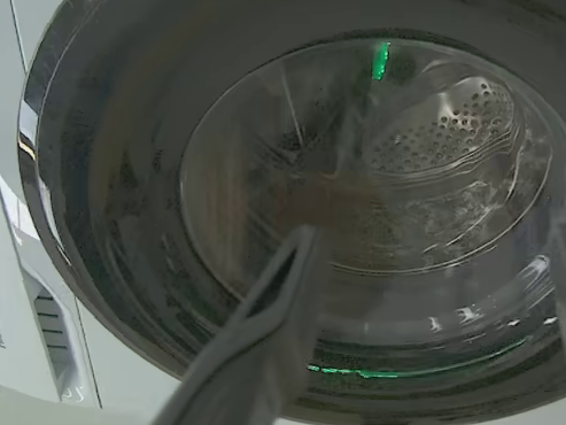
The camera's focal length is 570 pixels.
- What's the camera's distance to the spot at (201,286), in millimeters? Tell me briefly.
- The camera is separated from the spot at (201,286) by 491 mm.
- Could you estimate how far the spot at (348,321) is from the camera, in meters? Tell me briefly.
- The camera is separated from the spot at (348,321) by 0.549 m.
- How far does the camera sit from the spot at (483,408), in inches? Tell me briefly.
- Seen from the camera, the spot at (483,408) lies at a depth of 20.1 in.
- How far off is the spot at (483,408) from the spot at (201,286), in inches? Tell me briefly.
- A string stretched from the spot at (201,286) to the spot at (483,408) would measure 11.0 in.
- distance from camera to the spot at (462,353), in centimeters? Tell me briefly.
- The distance from the camera to the spot at (462,353) is 51.1 cm.
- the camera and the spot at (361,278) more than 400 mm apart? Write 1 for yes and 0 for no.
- 1
